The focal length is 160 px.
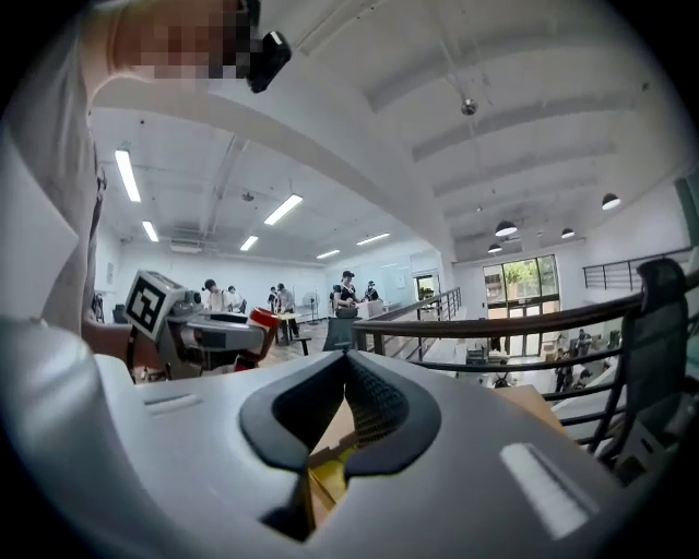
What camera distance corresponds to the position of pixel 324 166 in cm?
113.1

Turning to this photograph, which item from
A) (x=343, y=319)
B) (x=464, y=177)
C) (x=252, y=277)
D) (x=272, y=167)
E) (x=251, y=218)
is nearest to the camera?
(x=343, y=319)

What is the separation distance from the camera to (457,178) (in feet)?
10.981

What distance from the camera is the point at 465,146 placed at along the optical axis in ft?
7.663

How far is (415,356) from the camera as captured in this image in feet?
6.355

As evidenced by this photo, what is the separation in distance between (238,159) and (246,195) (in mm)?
647

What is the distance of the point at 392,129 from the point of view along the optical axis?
85.51 inches

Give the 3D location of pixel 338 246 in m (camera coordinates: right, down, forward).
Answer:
(-0.453, -1.206, 6.906)

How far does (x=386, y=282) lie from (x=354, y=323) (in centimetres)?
484.5

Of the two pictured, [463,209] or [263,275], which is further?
[263,275]

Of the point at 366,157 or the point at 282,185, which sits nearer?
the point at 366,157

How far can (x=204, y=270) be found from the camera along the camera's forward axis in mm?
4640

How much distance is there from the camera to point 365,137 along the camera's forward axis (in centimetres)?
153.0

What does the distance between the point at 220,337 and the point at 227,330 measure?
0.013 meters

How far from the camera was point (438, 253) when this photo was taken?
15.878ft

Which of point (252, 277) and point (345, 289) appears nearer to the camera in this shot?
point (345, 289)

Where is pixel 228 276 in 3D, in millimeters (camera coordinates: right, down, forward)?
(-4344, 79, 5219)

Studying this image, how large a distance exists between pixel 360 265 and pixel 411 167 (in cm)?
394.8

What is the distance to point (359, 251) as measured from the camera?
21.892 feet

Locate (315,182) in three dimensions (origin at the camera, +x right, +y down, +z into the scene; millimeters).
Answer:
(-772, -2110, 3468)

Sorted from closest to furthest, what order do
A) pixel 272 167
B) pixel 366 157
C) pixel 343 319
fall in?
pixel 366 157 → pixel 343 319 → pixel 272 167

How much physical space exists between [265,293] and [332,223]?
3.722 meters

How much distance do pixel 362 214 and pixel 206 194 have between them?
431.3 cm
